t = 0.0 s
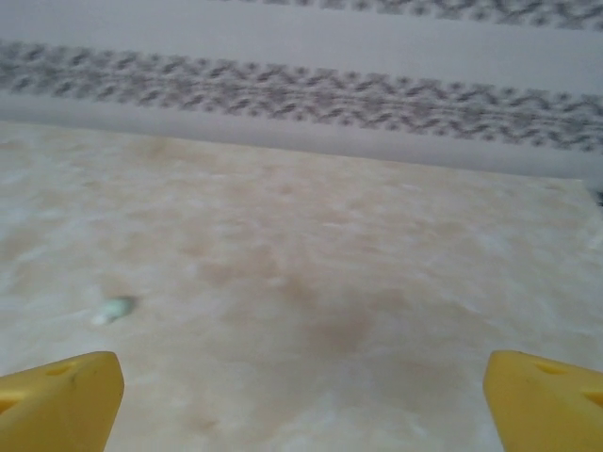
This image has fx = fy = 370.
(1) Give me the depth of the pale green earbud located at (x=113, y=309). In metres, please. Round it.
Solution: Approx. 0.31 meters
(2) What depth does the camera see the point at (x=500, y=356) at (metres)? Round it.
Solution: Approx. 0.09 meters
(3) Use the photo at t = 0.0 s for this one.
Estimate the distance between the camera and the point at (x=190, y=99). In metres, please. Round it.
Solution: Approx. 0.48 meters
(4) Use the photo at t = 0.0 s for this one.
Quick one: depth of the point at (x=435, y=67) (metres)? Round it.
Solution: Approx. 0.41 meters
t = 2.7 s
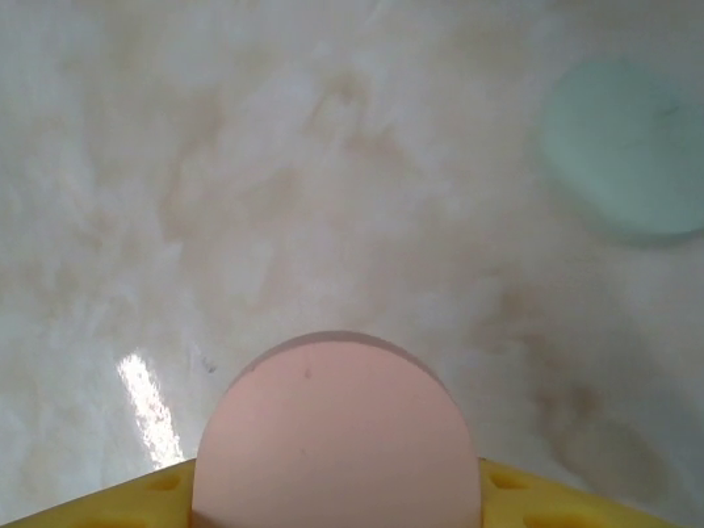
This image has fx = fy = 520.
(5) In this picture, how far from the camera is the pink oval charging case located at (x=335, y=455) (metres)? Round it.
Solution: Approx. 0.07 meters
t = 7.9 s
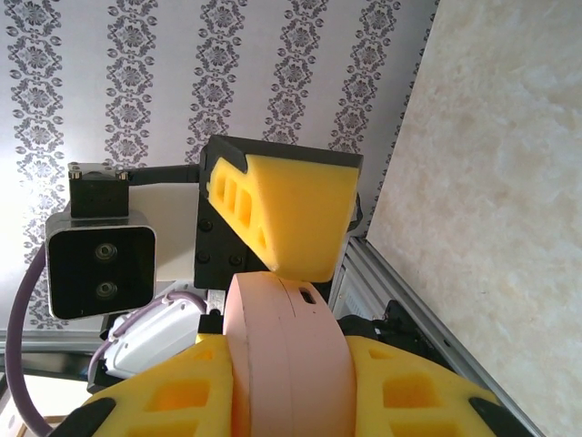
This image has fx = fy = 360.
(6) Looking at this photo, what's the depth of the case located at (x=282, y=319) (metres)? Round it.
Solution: Approx. 0.08 meters
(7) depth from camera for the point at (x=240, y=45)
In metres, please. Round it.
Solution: Approx. 0.61 meters
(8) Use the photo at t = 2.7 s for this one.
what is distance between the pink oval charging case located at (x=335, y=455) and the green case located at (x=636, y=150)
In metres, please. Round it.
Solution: Approx. 0.13 meters
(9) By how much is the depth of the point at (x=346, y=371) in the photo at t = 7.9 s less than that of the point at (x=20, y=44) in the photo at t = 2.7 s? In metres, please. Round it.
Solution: 0.14 meters
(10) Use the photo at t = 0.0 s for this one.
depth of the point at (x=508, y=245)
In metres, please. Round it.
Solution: Approx. 0.39 meters
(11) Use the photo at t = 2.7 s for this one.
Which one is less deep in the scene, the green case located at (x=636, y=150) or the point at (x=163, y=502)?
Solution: The point at (x=163, y=502)
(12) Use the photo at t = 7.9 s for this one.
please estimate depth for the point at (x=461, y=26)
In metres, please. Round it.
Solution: Approx. 0.53 meters
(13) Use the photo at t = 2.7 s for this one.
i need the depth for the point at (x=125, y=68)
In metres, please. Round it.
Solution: Approx. 0.21 meters
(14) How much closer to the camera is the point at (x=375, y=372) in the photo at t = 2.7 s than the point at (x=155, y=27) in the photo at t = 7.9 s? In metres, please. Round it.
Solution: 0.50 meters
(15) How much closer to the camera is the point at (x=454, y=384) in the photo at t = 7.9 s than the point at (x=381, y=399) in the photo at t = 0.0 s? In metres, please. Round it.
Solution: 0.20 meters
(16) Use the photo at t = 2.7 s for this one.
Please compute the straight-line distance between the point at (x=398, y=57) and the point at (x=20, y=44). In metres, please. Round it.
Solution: Approx. 0.16 meters
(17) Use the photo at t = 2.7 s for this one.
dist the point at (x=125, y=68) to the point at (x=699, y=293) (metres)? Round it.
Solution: Approx. 0.22 meters
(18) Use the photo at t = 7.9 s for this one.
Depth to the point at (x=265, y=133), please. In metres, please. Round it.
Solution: Approx. 0.68 meters
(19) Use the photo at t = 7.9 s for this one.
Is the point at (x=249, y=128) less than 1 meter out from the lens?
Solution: Yes
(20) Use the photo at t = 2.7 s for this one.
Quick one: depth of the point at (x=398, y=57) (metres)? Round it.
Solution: Approx. 0.19 meters
